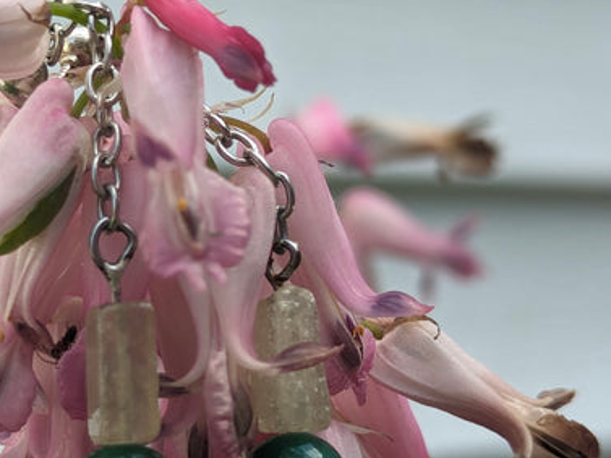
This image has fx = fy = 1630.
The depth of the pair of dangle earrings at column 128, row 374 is 13.7 cm.
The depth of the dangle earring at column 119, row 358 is 13.8 cm.
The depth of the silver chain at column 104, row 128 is 14.7 cm.
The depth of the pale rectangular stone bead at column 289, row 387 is 14.0 cm.
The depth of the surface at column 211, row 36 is 14.2 cm.
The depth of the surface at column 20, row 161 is 14.3 cm.
